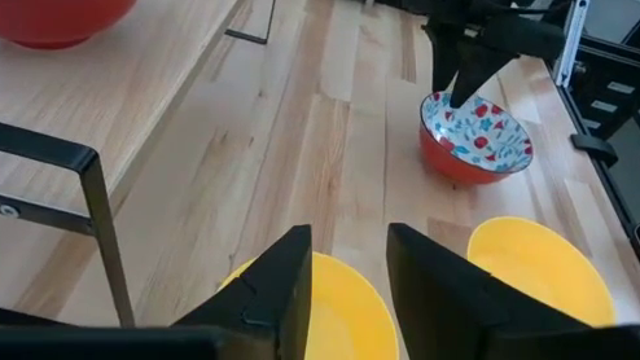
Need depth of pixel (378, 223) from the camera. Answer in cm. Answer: ~38.7cm.
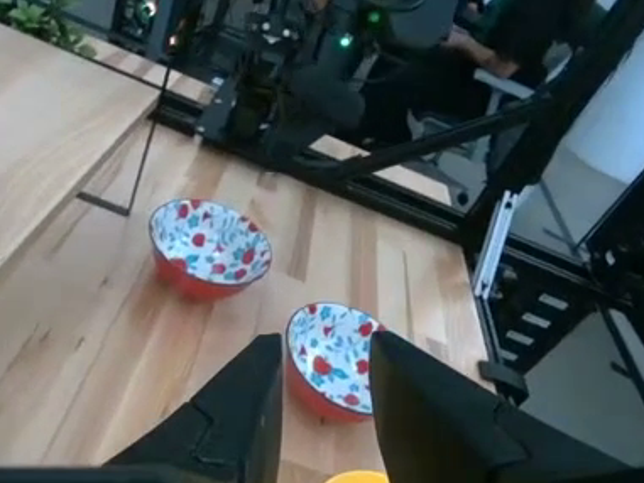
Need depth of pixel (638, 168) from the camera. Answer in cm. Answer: ~341.2cm.
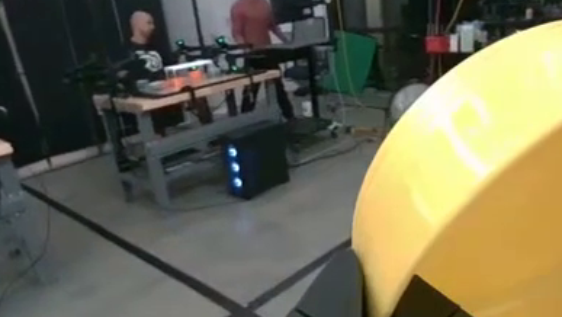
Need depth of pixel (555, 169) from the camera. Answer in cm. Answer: ~11.6cm.
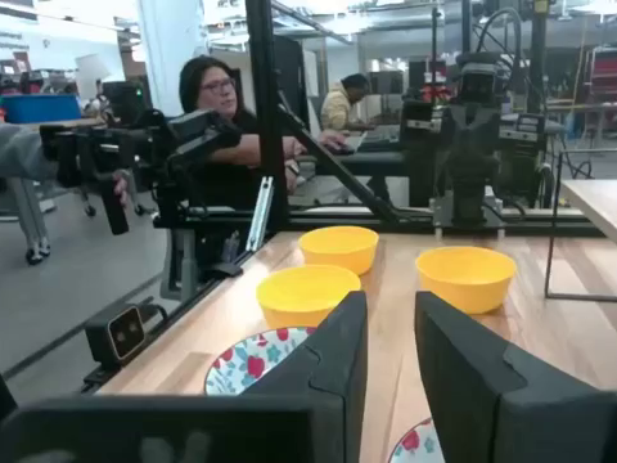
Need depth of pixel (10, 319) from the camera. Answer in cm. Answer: ~248.7cm.
